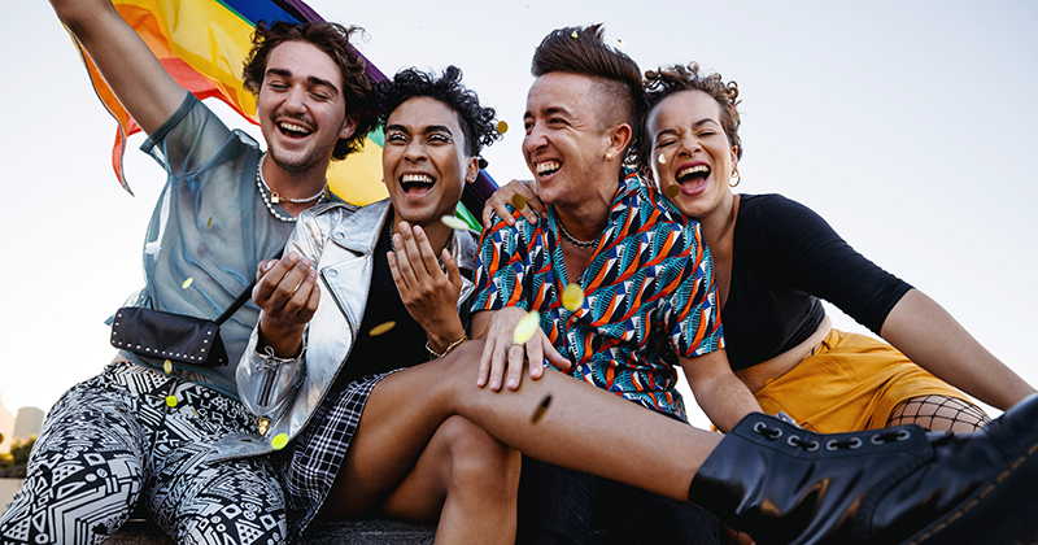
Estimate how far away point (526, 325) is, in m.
0.827
